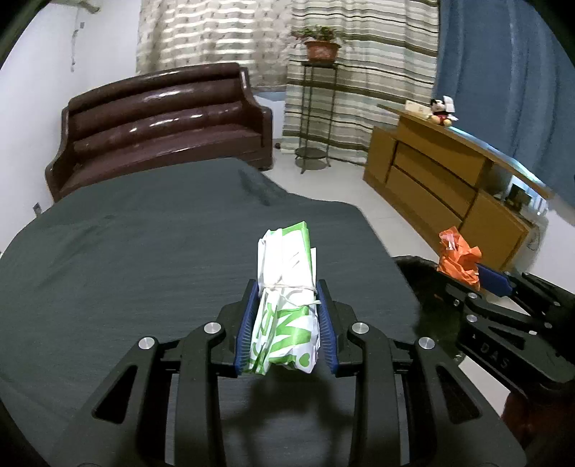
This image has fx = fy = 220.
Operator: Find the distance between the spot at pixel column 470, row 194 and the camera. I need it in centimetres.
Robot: 78 cm
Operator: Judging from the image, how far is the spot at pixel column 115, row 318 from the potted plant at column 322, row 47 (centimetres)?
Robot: 181 cm
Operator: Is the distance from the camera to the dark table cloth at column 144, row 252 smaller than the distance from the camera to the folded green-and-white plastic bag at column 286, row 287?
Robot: No
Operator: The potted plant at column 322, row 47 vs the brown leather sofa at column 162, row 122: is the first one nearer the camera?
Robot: Yes
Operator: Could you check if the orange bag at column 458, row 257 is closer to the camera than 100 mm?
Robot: No
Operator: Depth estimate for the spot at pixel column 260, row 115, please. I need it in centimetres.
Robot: 152 cm
